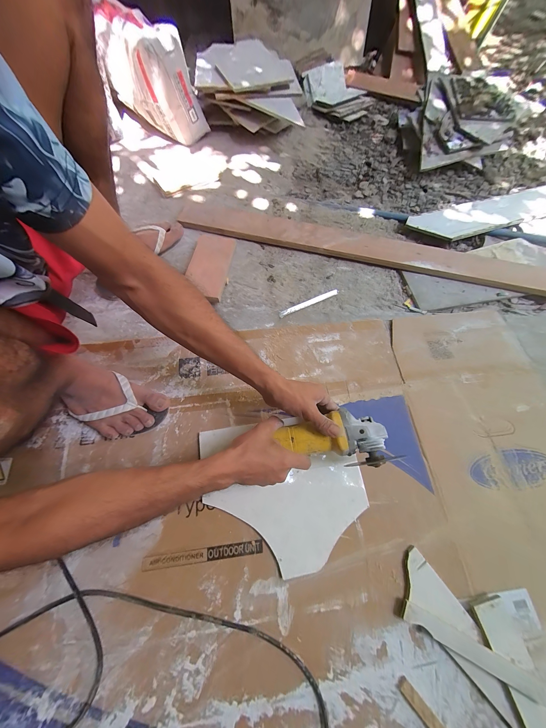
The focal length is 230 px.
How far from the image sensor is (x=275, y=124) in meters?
0.83

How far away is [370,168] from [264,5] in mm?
761

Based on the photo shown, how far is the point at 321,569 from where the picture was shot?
39.3cm

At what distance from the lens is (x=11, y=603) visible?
35.9 cm

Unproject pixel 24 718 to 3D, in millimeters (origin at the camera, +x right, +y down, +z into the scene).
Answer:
(-342, 488, 317)

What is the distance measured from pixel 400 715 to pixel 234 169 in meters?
1.33

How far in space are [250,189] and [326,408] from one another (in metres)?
0.78

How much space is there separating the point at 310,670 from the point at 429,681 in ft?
0.59

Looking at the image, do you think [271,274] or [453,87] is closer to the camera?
[271,274]

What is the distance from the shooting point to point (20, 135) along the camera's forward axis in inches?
6.55

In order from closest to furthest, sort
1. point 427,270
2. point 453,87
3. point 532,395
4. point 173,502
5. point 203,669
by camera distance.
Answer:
point 173,502 < point 203,669 < point 532,395 < point 427,270 < point 453,87

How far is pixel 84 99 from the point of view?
307mm

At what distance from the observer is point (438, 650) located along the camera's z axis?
14.15 inches

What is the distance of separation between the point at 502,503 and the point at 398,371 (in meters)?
0.30

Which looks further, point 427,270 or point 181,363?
point 427,270

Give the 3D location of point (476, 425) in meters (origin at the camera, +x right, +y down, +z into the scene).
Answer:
(0.434, 0.130, 0.490)

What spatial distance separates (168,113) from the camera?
29.79 inches

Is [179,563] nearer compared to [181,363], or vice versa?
[179,563]

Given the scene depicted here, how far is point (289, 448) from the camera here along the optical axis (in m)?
0.38

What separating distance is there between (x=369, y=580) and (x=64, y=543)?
449 millimetres

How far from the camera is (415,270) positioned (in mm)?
652

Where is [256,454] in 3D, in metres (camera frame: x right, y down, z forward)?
(-0.026, 0.138, 0.351)

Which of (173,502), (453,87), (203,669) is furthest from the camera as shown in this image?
(453,87)
